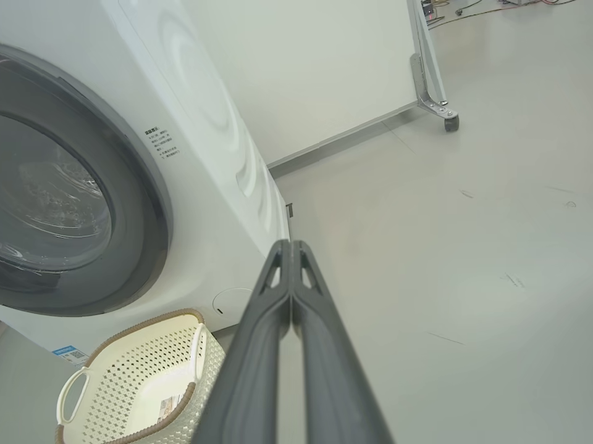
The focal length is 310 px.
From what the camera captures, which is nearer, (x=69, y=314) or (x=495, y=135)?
(x=69, y=314)

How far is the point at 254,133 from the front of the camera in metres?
1.041

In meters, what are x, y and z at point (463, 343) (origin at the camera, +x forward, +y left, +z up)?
(0.495, -0.266, -0.194)

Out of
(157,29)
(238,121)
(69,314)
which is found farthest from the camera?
(238,121)

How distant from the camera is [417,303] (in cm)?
57.5

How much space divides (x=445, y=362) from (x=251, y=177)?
19.41 inches

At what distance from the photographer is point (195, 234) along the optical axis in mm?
499

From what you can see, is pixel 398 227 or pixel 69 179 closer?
pixel 69 179

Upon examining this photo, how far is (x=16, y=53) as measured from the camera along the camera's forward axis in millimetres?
316

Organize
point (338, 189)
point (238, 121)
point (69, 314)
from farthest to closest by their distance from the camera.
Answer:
point (338, 189)
point (238, 121)
point (69, 314)

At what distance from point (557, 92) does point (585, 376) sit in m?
0.867

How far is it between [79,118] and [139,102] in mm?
74

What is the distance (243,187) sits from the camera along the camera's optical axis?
57.6 cm

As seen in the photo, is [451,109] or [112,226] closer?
[112,226]

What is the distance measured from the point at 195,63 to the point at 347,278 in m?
0.534

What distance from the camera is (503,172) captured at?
2.452 feet

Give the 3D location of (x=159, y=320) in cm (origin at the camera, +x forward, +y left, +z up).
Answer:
(59.2, 27.6, -19.8)

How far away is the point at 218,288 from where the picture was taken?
0.581 metres

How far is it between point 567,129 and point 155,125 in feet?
3.128

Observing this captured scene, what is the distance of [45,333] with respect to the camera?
1.959ft

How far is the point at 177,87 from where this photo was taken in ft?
1.428

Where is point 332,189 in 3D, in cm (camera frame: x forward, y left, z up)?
(97.6, -11.3, 10.5)

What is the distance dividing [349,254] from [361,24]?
0.710 meters
